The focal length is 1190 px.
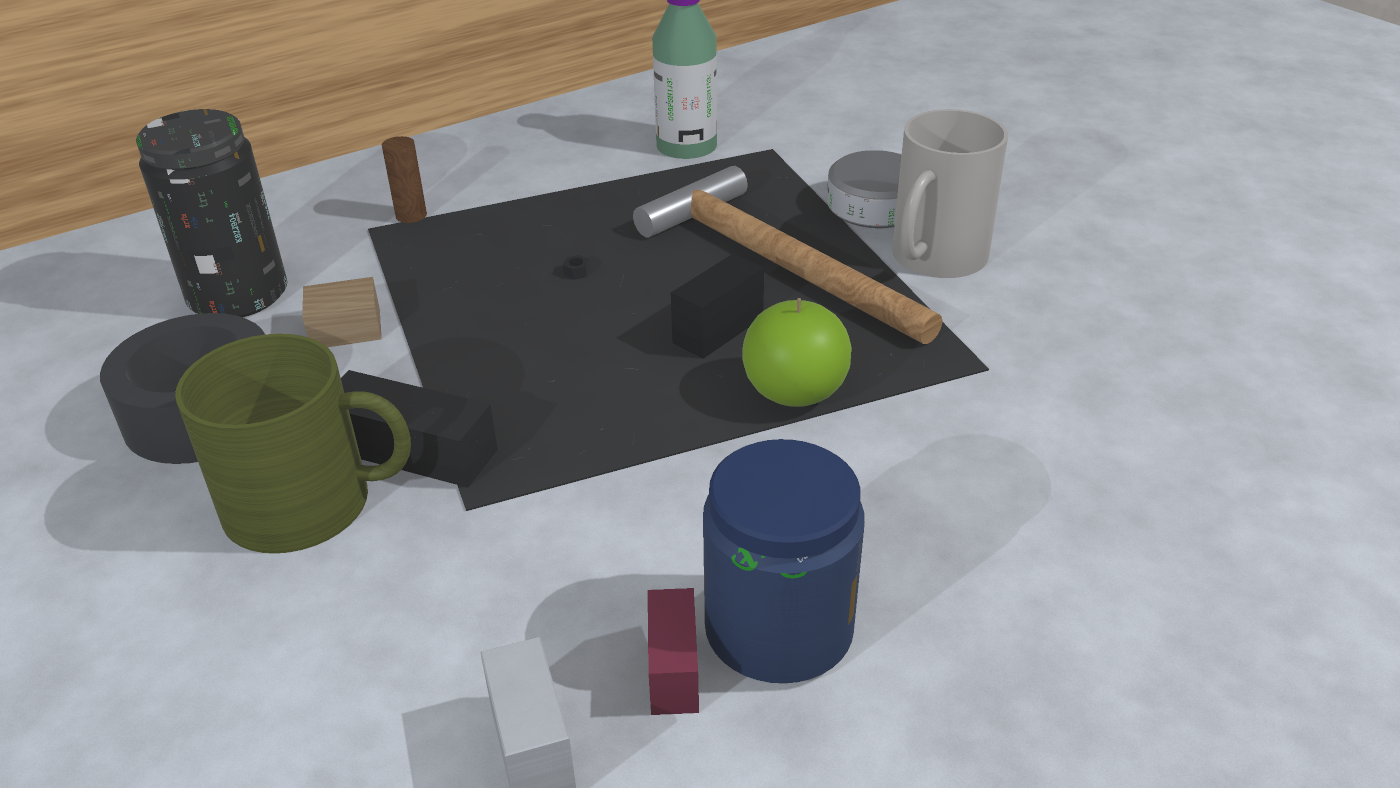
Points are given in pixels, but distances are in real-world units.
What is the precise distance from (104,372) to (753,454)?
0.46 meters

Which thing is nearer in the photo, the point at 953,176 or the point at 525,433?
the point at 525,433

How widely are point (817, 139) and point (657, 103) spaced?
0.534 ft

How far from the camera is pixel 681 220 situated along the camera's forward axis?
102.5 cm

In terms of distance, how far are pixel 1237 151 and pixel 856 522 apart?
29.02 inches

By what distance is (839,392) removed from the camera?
0.85 m

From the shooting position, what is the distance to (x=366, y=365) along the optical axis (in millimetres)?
882

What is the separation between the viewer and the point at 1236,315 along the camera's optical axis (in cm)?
91.7

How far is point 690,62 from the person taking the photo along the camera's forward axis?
42.36 inches

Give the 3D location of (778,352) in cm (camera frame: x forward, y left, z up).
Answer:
(79.0, -5.2, 2.8)

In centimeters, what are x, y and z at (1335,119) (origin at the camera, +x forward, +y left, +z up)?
(118.1, -63.0, 27.2)

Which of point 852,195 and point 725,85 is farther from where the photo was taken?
point 725,85

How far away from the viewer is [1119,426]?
815 millimetres

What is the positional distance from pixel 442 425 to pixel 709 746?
0.903 ft

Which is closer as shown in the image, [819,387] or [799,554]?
[799,554]

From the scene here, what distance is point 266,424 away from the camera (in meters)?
0.67

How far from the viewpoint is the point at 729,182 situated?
1.05 meters
